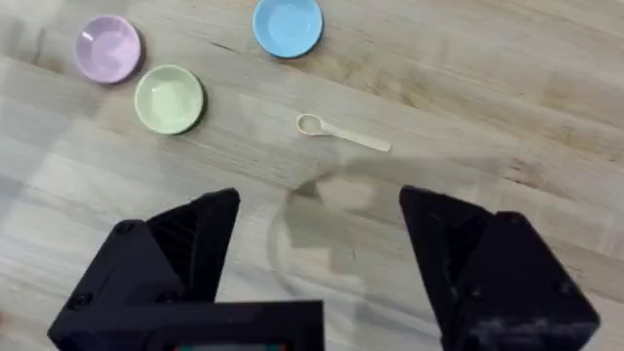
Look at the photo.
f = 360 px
the depth at the point at x=93, y=251?
Answer: 0.42 m or so.
Depth of the point at x=424, y=59 from the viewer?
Answer: 0.41 m.
Camera distance of the point at x=57, y=95?
Answer: 0.42 m, roughly.
depth from camera for the point at x=360, y=53
Answer: That's 0.41 m.
What is the direct line distance between the point at x=424, y=59 and the point at x=57, y=95?
Answer: I get 0.43 m.
